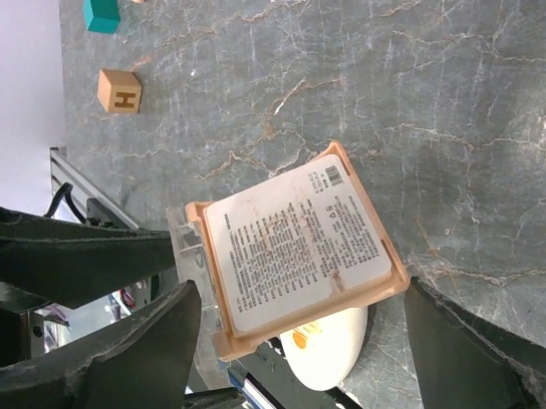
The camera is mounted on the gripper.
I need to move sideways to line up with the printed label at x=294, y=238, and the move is 0.003 m to the left.
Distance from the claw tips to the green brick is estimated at 0.407 m.
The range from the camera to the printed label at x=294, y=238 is 0.161 m.
